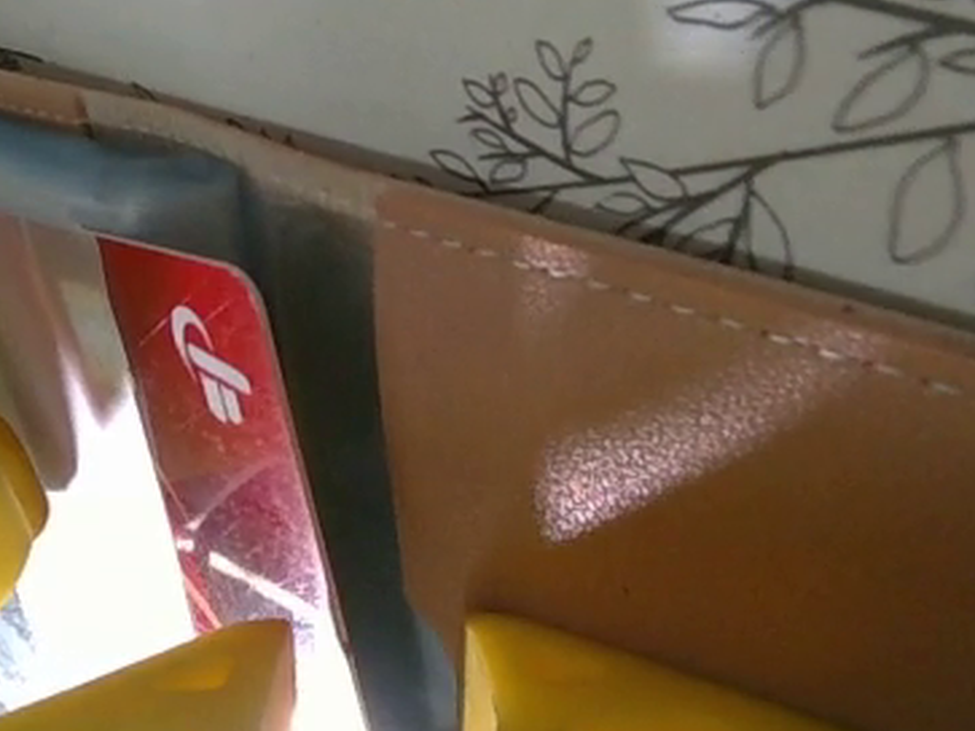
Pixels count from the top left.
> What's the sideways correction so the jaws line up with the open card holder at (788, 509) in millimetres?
Right 26mm
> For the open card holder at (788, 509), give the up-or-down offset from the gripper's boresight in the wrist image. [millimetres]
Up 29mm
